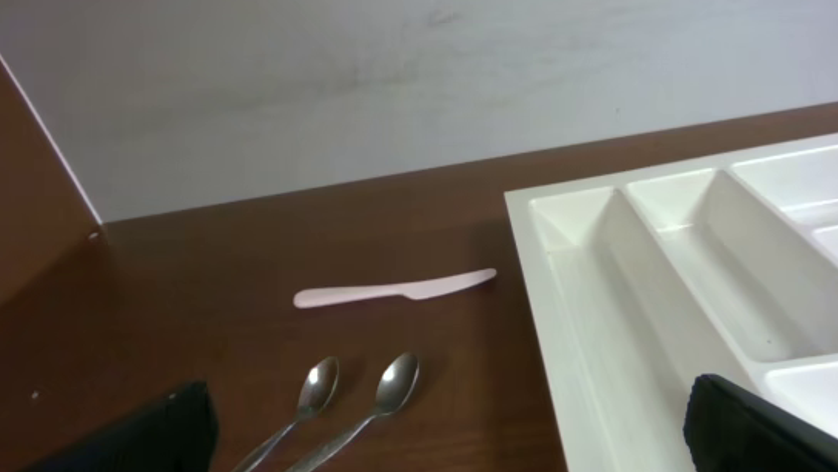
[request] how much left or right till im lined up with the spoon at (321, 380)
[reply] left by 8.9 cm
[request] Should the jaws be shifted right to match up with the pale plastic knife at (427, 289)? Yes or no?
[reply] no
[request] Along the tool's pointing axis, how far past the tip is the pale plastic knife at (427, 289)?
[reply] roughly 27.6 cm
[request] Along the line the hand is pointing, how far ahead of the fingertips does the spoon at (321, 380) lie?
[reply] roughly 18.3 cm
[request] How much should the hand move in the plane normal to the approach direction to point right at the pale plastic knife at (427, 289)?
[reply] left by 2.2 cm, down by 15.4 cm
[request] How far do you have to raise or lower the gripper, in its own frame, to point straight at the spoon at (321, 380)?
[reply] down by 16.5 cm
